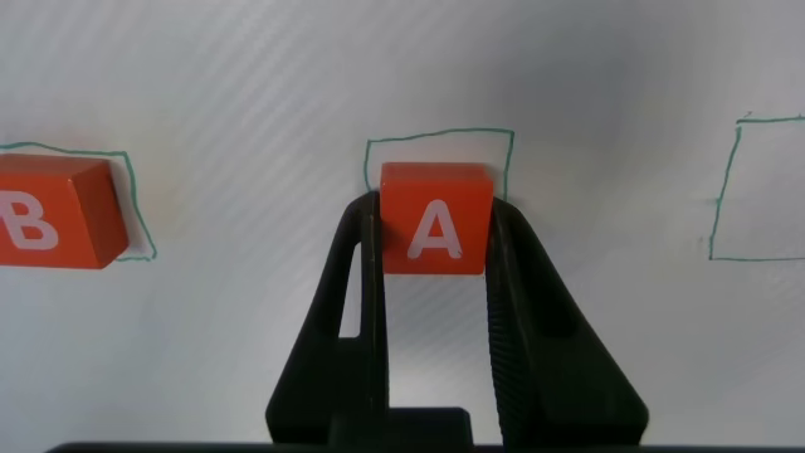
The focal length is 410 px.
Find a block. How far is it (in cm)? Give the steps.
Position in the image: (63, 227)
Endpoints: (64, 156), (64, 267)
Apparent span = 267 - 156 = 111 px
True span ~ 3.1 cm
Distance from the camera = focal length * true span / apparent span = 410 * 3.1 / 111 = 11.5 cm
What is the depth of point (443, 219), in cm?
11.1
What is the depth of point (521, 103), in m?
0.112
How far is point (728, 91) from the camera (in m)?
0.111
